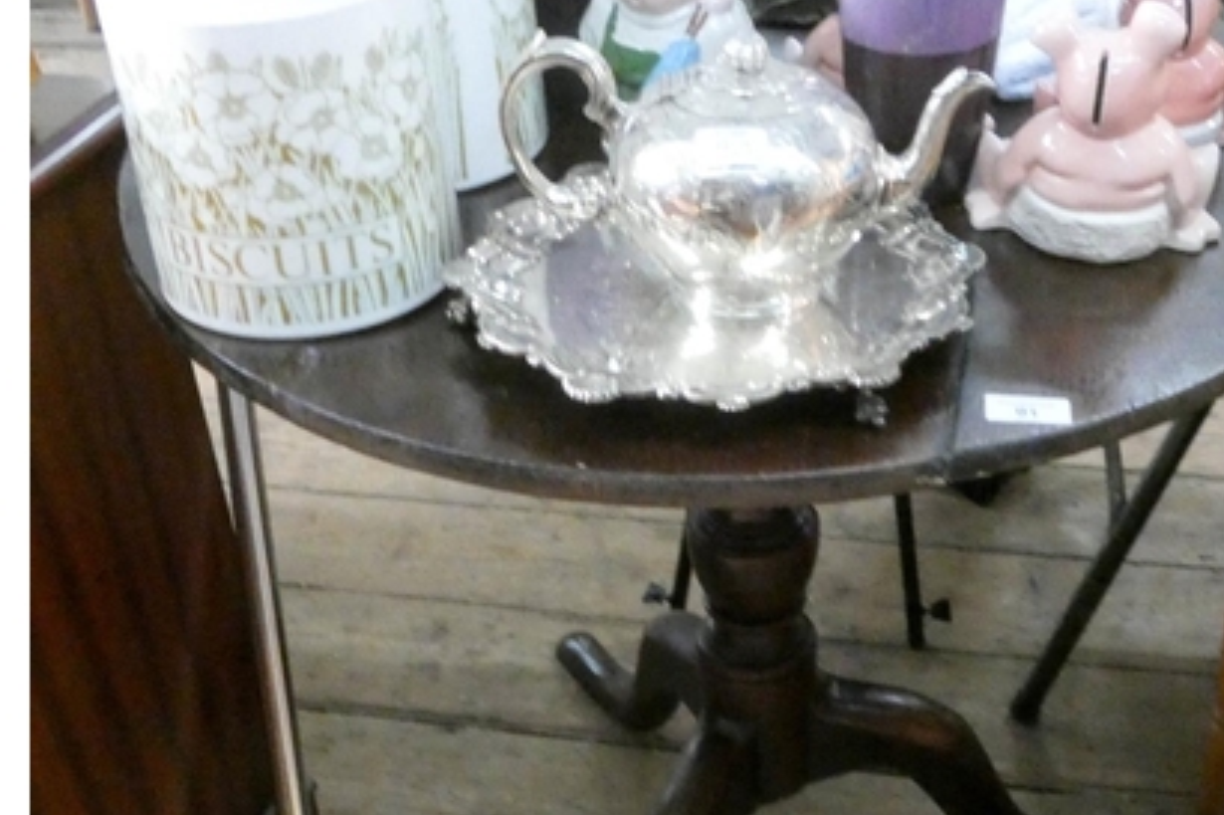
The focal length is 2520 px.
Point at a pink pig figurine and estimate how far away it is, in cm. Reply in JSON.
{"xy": [1198, 49], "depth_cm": 127.8}
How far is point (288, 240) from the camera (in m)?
1.148
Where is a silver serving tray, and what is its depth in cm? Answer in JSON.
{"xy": [685, 350], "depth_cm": 116.3}
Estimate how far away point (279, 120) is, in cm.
111.7
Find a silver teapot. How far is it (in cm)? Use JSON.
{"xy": [735, 168], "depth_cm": 113.7}
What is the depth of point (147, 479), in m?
1.446
